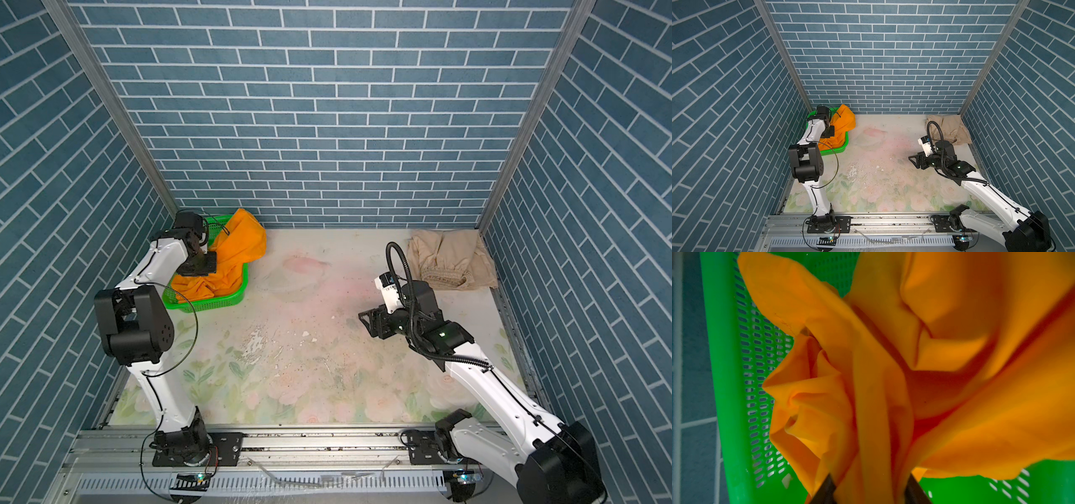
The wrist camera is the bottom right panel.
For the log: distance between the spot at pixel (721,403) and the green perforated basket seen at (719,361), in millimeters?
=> 33 mm
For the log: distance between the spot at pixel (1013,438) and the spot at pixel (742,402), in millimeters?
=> 204 mm
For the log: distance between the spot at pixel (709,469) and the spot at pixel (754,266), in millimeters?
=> 250 mm
